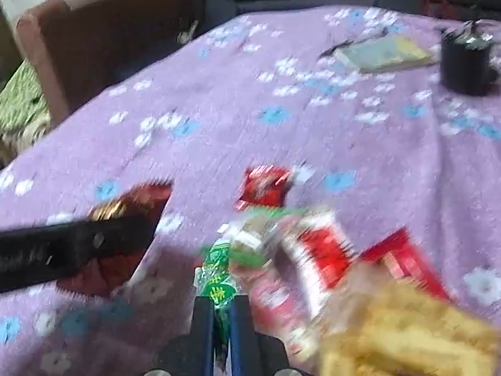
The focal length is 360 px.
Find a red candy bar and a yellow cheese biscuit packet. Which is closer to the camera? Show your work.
Red candy bar: pixel (265, 183), depth ≈ 23.5 cm
Yellow cheese biscuit packet: pixel (433, 343), depth ≈ 12.2 cm
Depths: 12.2 < 23.5
Answer: yellow cheese biscuit packet
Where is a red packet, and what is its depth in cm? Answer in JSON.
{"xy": [397, 252], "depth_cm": 16.8}
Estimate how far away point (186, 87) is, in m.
0.42
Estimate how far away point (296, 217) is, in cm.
20.9
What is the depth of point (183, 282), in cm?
20.7
